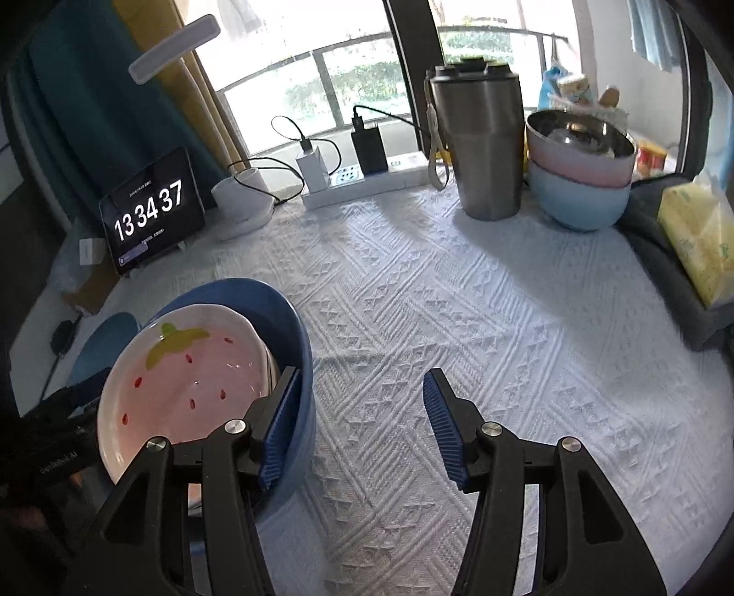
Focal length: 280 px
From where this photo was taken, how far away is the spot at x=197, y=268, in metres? I'd estimate 0.365 metres.
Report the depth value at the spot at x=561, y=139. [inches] Roughly 7.9 inches from the viewpoint.
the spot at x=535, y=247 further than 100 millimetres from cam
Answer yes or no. Yes
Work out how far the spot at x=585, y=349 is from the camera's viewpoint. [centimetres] Estimated at 15.0 centimetres.
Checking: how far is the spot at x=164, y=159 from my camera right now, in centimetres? Roughly 37.7 centimetres.
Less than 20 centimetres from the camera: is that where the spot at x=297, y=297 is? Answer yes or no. No
